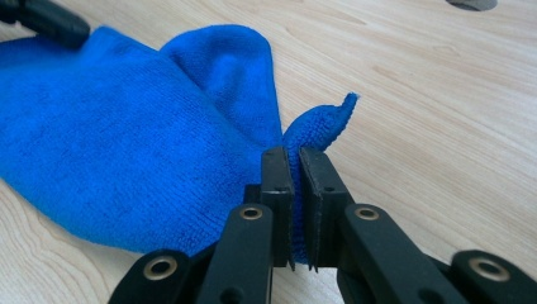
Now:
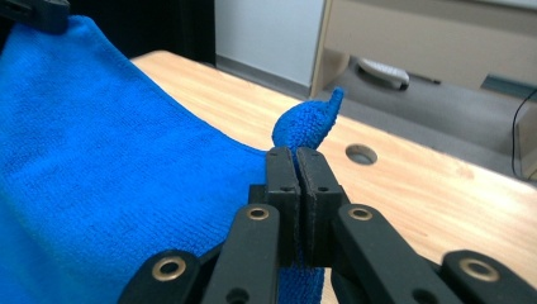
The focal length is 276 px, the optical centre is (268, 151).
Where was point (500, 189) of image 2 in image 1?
out of view
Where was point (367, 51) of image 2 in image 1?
out of view
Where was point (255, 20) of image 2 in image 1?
out of view
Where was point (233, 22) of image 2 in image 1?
out of view
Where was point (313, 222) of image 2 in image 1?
on the gripper
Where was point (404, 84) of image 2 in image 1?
out of view
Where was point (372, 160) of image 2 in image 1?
[490, 6]
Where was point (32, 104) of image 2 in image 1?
out of view
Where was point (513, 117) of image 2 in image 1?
out of view
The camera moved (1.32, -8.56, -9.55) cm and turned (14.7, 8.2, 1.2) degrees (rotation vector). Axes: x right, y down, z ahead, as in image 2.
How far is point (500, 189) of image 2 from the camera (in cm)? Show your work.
Match in image 1: out of view, so can't triangulate
Depth ≈ 39.4 cm
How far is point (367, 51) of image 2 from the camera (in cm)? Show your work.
Match in image 1: out of view, so can't triangulate
Depth ≈ 142.0 cm
